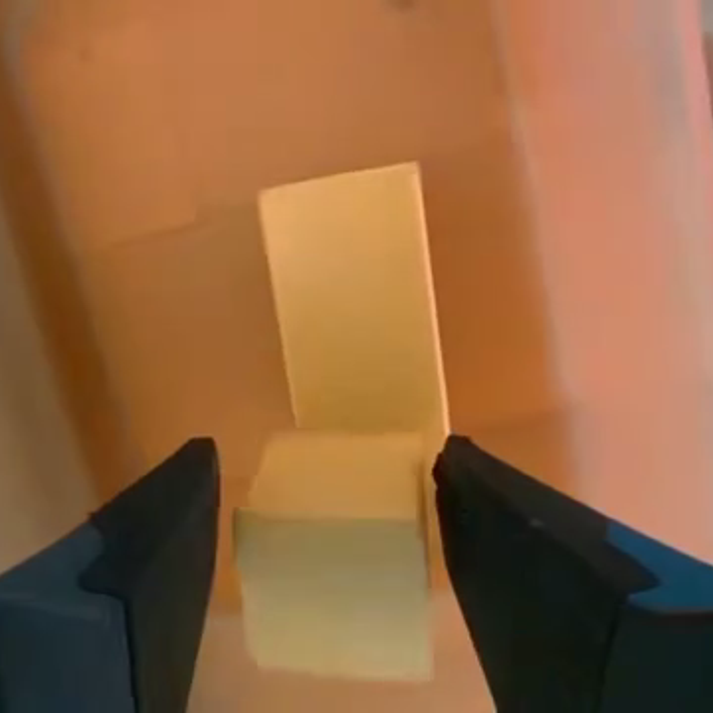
<question>does the orange block at (331,565) fall within 3 centimeters of gripper tips
Write 1 for yes and 0 for no.</question>
<answer>1</answer>
